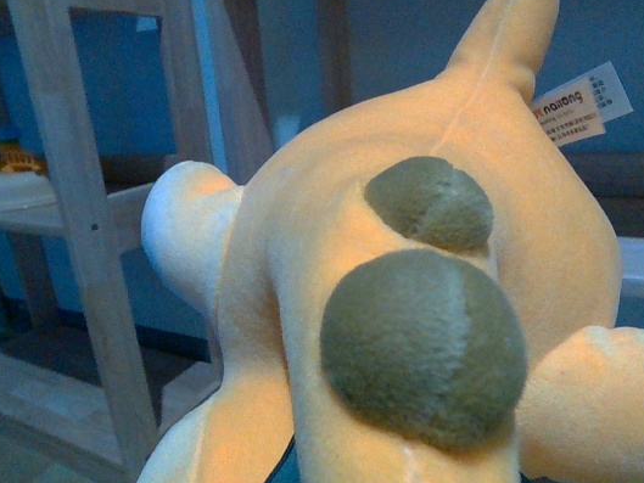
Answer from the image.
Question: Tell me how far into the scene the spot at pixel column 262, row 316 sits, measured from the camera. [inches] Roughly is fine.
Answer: It's about 5 in away.

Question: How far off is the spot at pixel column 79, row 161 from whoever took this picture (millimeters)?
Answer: Roughly 589 mm from the viewpoint.

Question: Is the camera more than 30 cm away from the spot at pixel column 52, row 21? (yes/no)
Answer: Yes.

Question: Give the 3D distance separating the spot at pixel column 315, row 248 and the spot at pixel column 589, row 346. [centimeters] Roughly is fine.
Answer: ~9 cm

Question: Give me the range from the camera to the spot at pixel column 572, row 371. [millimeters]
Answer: Close to 114 mm.

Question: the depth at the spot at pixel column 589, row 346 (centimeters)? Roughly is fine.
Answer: Its depth is about 12 cm.

